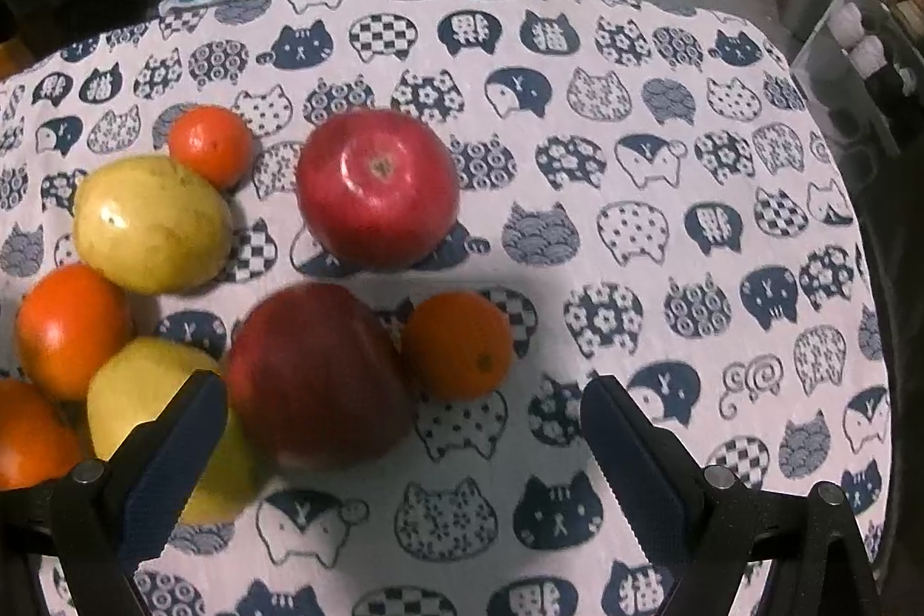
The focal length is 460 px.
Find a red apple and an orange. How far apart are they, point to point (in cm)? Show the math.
Red apple: at (377, 177), depth ≈ 17.6 cm
Orange: at (456, 342), depth ≈ 17.0 cm
Gap across the image ≈ 7.0 cm
Depth gap = 17.6 − 17.0 = 0.6 cm
Total distance = √(gap across the image² + depth gap²) = √(7.0² + 0.6²) = 7.0 cm
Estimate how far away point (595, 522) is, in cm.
16.2
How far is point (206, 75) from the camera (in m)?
0.258
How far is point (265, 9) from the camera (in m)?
0.263
